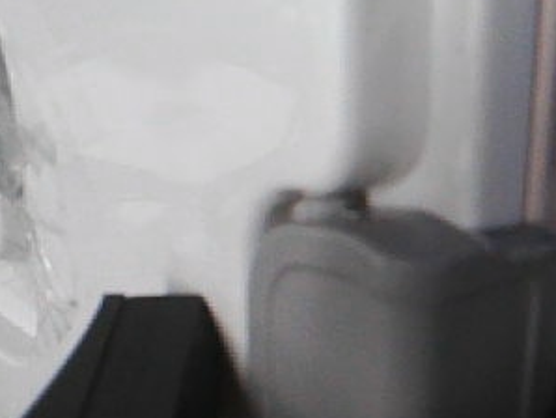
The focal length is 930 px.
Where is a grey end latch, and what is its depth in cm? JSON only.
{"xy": [407, 333], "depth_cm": 8.1}
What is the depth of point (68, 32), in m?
0.124
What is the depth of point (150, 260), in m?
0.122
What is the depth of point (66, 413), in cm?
8.4
